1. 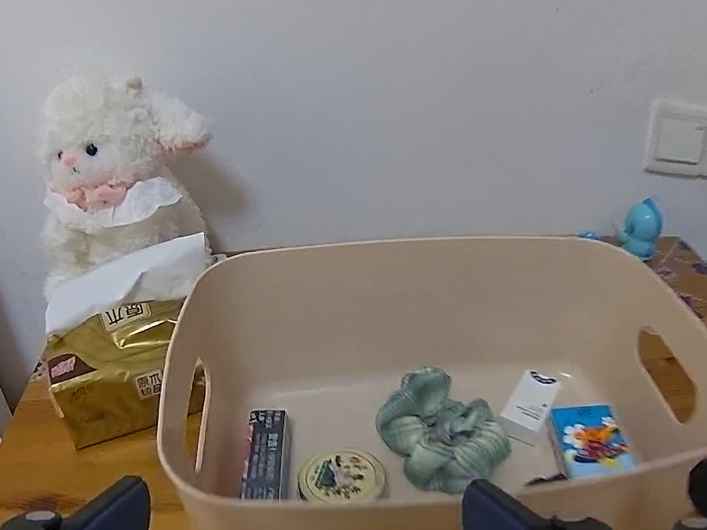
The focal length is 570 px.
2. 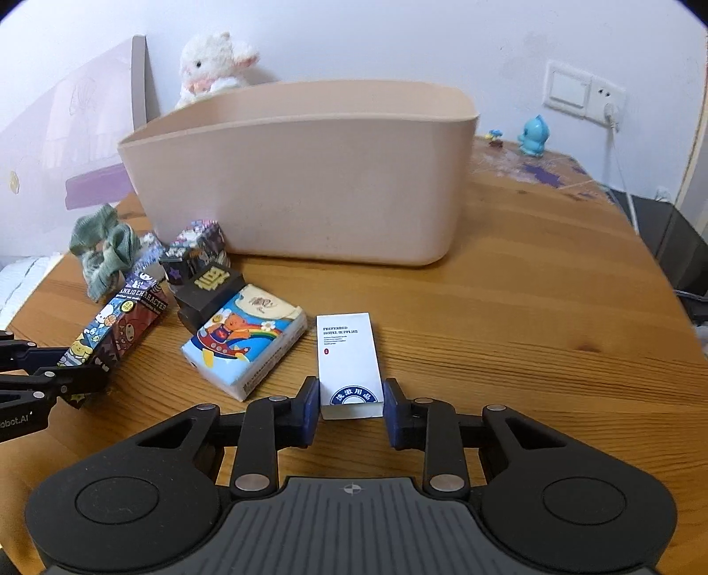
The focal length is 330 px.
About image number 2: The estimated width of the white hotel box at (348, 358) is 0.03 m.
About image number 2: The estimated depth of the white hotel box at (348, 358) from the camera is 0.16 m.
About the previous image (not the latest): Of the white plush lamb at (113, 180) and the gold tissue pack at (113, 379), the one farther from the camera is the white plush lamb.
